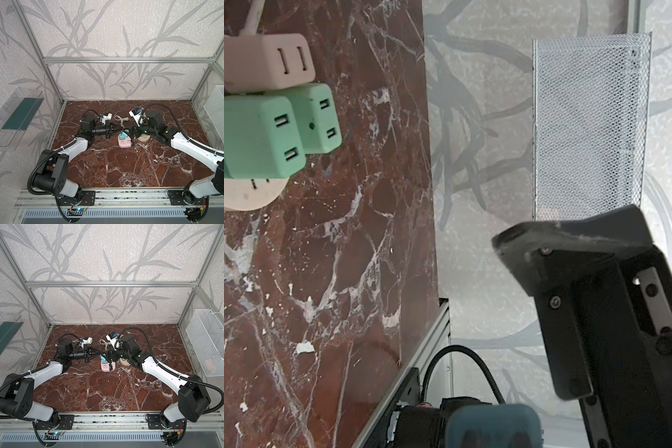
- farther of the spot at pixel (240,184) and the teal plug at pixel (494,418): spot at pixel (240,184)
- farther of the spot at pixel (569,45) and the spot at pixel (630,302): spot at pixel (569,45)
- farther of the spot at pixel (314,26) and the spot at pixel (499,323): spot at pixel (499,323)
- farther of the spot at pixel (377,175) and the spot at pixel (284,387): spot at pixel (377,175)
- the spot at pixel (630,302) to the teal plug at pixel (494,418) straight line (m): 0.110
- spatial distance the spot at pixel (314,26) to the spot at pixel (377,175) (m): 0.180
